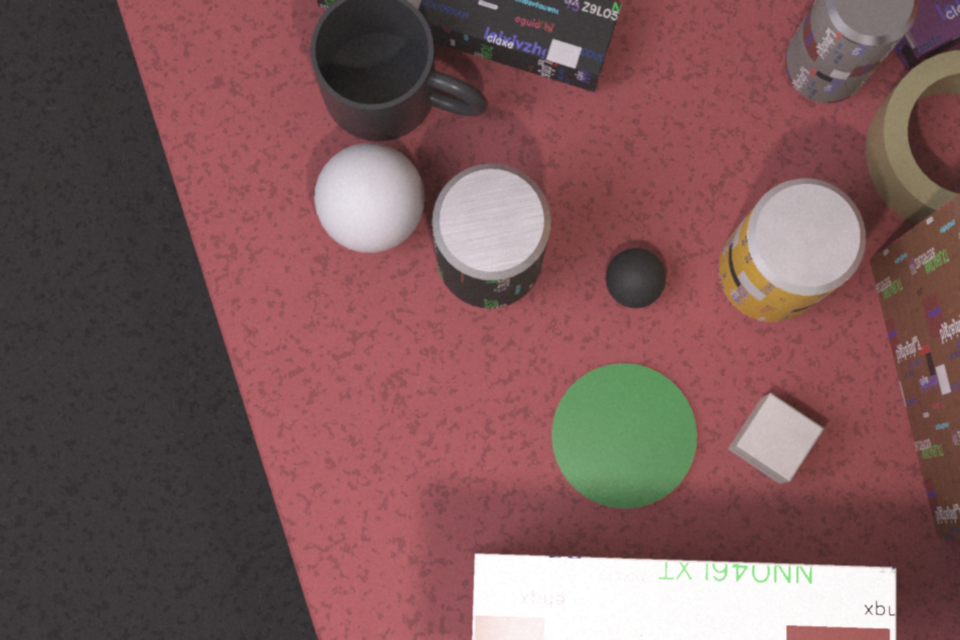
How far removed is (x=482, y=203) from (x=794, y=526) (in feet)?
0.944

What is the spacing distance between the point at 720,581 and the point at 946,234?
0.259 metres

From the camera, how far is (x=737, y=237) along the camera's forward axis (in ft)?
3.281

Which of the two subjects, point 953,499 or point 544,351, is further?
point 544,351

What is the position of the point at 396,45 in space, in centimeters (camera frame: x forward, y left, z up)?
(109.1, 5.3, 17.4)

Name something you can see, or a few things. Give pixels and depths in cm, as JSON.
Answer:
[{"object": "block", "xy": [775, 438], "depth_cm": 102.5}, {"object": "ball", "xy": [369, 197], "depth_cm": 101.4}]

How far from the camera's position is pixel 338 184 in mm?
1019

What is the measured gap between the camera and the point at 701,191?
3.553ft

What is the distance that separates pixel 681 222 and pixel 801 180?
0.428 feet

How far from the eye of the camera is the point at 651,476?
105.5 centimetres

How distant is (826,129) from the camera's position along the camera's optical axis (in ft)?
3.572

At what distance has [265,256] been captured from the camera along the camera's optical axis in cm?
107.7

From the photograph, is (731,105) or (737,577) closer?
(737,577)

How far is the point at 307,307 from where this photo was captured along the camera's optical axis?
1.072 meters

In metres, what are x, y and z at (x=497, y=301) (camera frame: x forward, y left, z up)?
(1.039, -0.011, 0.011)

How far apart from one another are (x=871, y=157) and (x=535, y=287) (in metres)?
0.224

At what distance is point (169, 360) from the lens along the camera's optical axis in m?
1.758
